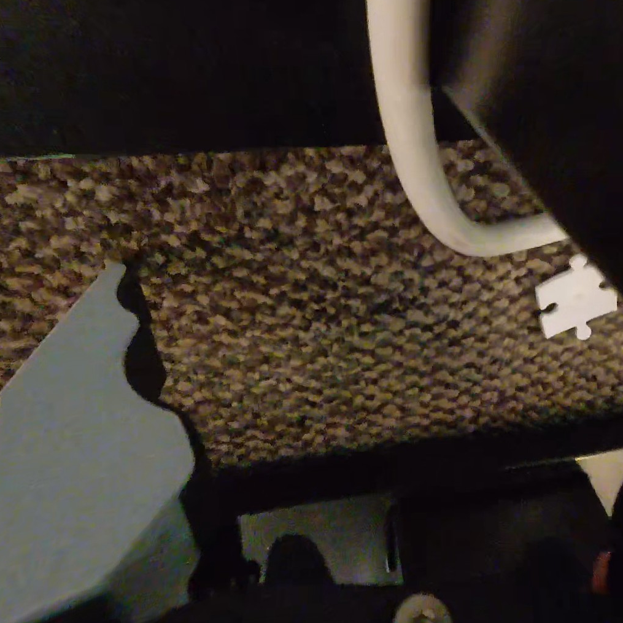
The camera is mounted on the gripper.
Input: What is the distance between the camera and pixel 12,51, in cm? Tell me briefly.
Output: Roughly 9.7 cm.
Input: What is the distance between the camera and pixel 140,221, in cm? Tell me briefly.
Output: Roughly 15.0 cm.
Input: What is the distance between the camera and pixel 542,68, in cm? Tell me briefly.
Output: Roughly 4.8 cm.
